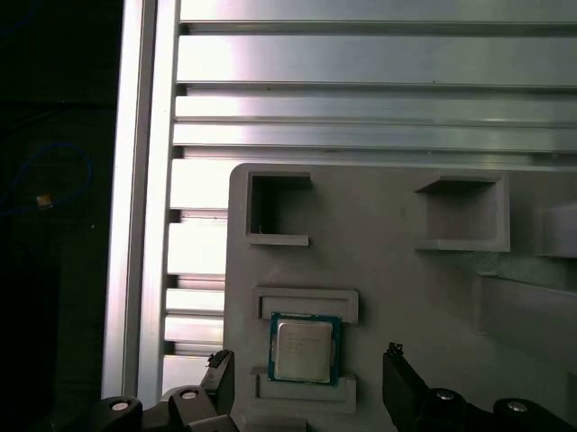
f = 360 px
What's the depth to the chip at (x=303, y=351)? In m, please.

0.189

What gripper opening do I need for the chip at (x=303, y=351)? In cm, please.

3.6

